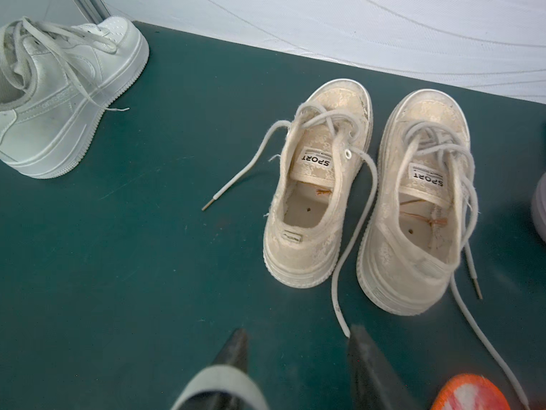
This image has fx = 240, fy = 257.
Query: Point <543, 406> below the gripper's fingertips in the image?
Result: yes
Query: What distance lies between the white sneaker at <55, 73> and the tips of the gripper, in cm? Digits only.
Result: 40.0
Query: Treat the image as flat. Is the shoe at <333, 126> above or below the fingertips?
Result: above
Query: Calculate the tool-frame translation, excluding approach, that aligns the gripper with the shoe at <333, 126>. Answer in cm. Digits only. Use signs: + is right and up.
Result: (3.6, 4.7)
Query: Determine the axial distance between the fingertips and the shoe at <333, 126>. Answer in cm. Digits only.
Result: 18.3
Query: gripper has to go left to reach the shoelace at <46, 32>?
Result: yes
